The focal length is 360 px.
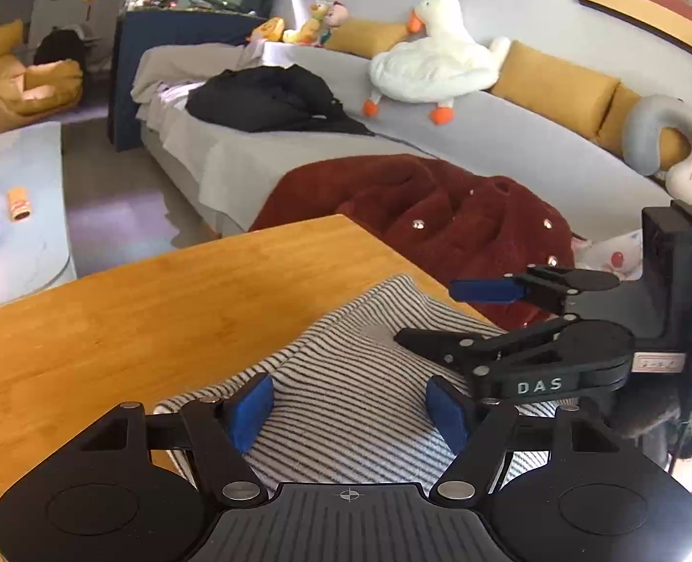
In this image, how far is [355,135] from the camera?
114.7 cm

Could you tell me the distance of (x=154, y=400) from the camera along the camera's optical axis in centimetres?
18.3

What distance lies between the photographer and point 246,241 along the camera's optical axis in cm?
34.1

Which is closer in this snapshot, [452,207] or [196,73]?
[452,207]

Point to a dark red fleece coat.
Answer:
(444, 209)

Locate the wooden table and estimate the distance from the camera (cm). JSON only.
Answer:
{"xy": [103, 326], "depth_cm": 21.4}

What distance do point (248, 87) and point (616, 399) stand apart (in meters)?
1.21

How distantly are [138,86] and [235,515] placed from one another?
2.08m

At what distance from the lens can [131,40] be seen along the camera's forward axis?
1.45 m

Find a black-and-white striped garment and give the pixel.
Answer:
(362, 365)

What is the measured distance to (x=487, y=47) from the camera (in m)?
1.11

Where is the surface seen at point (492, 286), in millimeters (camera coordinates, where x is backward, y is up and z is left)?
(-264, -4, -112)

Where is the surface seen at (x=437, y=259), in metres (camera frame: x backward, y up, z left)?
(-0.474, 0.029, -0.120)

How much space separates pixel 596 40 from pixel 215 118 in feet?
4.30

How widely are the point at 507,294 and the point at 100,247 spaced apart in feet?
4.33

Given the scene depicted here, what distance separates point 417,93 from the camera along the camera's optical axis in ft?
3.57

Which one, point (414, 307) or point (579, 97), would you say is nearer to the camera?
point (414, 307)

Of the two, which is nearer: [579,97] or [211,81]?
[579,97]

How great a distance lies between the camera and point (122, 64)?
1.51 m

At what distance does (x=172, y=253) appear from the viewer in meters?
0.30
